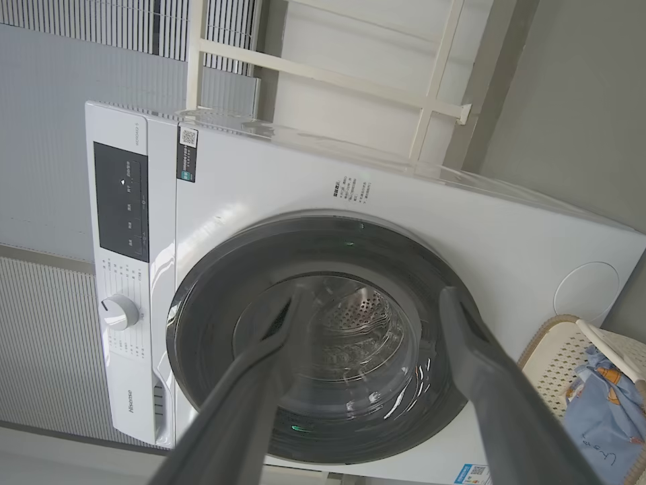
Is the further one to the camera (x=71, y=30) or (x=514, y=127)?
(x=71, y=30)

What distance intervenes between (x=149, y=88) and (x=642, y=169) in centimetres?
141.0

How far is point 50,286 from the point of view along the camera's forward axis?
1489 mm

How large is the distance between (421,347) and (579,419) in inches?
9.05

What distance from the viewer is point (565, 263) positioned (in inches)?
17.25

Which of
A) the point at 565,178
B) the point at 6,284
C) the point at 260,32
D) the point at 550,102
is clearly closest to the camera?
the point at 565,178

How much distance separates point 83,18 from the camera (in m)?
1.16

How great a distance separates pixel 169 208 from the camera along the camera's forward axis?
45.7cm

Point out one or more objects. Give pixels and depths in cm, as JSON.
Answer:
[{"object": "door", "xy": [217, 324], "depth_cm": 49.3}]

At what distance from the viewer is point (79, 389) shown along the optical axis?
5.536 ft

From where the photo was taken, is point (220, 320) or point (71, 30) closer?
point (220, 320)

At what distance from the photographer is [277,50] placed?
1162mm

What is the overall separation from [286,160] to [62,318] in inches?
63.36

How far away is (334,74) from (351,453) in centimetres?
98.1

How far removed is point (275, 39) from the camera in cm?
114.9

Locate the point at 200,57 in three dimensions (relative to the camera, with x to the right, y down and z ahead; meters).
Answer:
(-0.378, -0.575, 1.071)

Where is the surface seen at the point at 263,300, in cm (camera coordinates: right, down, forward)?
(-8.5, 8.6, 50.0)

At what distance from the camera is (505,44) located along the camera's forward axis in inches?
37.23
